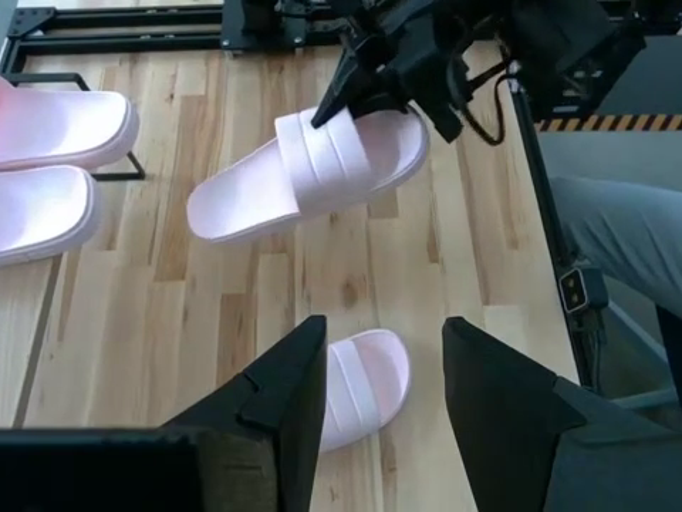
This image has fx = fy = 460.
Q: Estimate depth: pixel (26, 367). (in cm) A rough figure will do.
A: About 49 centimetres.
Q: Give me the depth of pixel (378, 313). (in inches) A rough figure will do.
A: About 21 inches.
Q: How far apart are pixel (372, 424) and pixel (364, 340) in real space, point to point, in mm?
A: About 85 millimetres.
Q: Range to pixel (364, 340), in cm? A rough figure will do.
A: About 48 centimetres.
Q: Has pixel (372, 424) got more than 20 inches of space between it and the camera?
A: No.
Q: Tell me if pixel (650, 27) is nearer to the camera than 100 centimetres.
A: Yes.
